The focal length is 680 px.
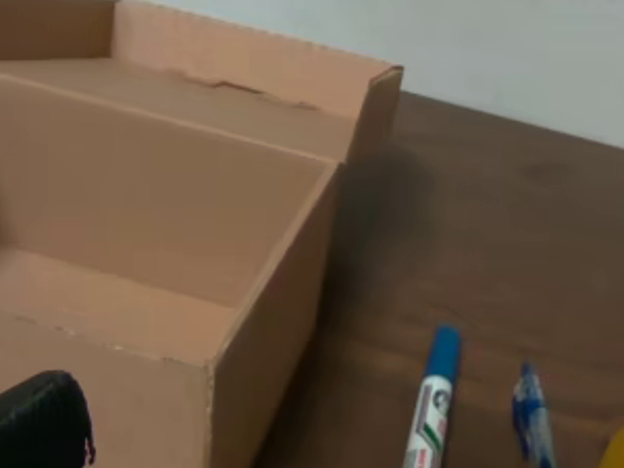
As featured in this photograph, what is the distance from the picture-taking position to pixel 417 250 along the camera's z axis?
420 millimetres

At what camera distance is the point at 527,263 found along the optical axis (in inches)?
16.56

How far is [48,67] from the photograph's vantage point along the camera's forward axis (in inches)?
14.59

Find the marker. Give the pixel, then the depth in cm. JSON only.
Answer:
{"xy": [425, 435], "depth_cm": 28.9}

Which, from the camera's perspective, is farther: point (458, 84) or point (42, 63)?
point (458, 84)

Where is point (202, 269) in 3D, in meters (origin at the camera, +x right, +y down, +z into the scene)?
(-0.053, 0.017, 0.351)

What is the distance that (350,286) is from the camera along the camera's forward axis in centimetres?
38.8

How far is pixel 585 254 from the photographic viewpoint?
0.44m

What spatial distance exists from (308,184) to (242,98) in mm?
122

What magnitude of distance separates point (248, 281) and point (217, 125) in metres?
0.08

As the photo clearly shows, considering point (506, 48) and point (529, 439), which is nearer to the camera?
point (529, 439)

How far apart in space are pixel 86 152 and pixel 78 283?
7.0 centimetres

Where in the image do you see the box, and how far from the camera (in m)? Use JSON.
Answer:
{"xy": [21, 277], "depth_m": 0.365}

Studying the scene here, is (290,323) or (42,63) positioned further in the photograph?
(42,63)

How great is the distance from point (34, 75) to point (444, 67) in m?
0.37

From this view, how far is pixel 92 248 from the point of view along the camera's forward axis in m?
0.37

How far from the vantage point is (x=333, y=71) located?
0.42 metres

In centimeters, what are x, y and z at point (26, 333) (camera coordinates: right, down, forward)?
(-7.9, 2.7, 20.5)

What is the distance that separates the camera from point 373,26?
60.3 centimetres
